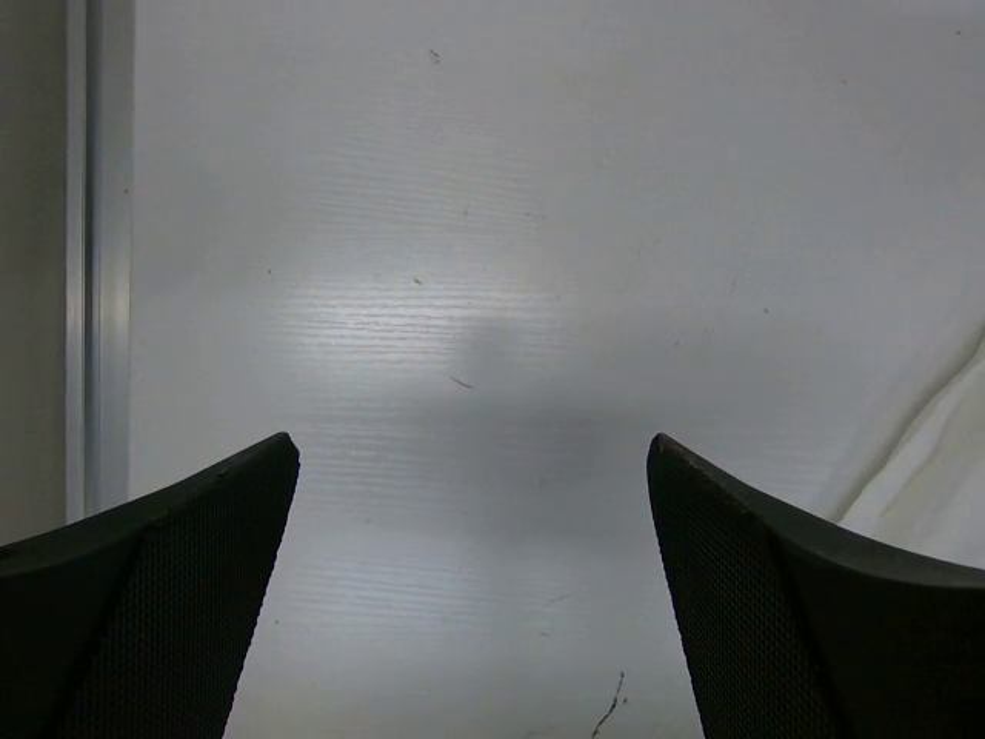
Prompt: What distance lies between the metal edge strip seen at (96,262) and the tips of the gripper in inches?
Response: 11.3 inches

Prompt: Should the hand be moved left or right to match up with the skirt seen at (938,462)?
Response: Right

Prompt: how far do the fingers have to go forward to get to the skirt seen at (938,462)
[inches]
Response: 3.5 inches

